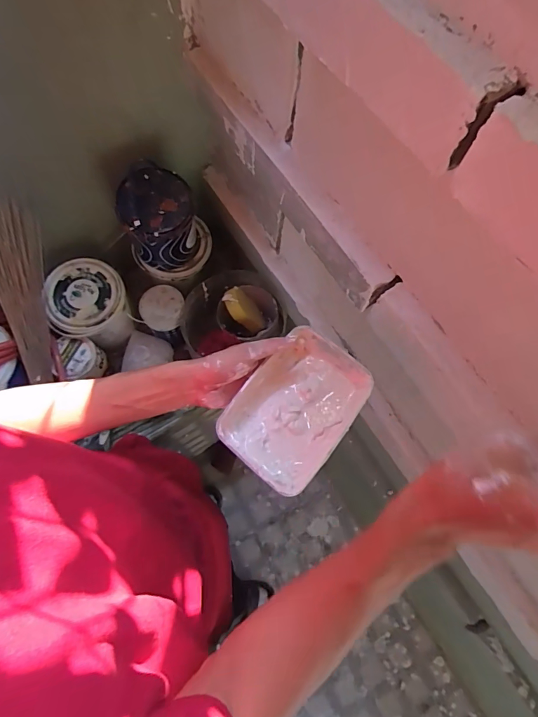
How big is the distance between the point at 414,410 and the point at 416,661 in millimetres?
1052

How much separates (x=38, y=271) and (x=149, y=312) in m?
0.236

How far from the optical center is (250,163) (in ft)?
2.273

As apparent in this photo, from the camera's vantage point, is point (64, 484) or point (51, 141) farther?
point (51, 141)

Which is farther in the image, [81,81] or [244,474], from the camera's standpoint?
[244,474]

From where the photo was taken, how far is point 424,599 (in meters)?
1.284

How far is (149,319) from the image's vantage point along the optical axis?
0.937m

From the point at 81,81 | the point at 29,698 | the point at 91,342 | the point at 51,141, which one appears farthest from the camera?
the point at 91,342

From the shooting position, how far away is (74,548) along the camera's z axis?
0.292 meters

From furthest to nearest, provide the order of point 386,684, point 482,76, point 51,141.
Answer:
point 386,684 → point 51,141 → point 482,76

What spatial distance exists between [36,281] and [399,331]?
2.272ft

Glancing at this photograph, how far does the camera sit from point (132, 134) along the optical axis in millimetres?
782

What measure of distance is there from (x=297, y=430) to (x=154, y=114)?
26.72 inches

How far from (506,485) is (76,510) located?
0.301 metres

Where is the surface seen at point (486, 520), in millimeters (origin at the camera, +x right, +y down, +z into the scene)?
(134, 99, 251)

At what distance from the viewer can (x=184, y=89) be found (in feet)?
2.434

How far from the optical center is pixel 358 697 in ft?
4.173

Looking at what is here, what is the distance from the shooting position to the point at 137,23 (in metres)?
0.635

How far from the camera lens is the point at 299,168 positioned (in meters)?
0.622

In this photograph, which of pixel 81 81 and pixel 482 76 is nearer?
pixel 482 76

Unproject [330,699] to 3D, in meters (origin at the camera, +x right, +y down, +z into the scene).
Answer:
(0.187, 1.049, 1.267)

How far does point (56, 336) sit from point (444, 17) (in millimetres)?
870

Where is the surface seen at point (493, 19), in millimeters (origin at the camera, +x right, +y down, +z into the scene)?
(171, -258, 301)
